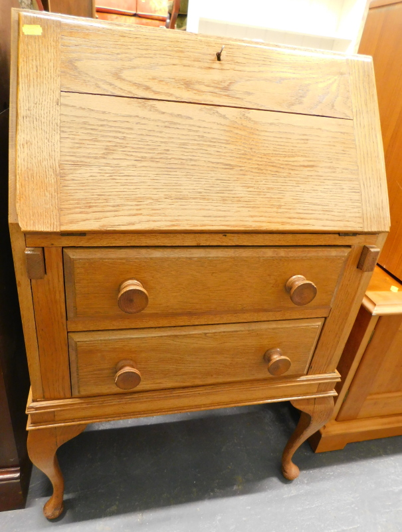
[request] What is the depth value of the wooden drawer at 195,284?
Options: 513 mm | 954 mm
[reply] 954 mm
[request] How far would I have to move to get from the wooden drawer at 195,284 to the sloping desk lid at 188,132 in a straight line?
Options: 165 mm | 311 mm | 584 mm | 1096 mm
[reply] 311 mm
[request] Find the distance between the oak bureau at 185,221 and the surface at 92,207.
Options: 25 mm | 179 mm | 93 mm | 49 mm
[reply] 179 mm
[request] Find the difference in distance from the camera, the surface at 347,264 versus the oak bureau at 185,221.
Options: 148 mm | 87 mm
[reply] 148 mm
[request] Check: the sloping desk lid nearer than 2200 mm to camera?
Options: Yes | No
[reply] Yes
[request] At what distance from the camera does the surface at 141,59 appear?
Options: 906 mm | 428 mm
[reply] 906 mm
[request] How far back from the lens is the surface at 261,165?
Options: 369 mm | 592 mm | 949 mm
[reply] 949 mm
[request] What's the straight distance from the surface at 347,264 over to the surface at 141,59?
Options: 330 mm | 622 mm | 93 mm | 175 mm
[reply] 622 mm
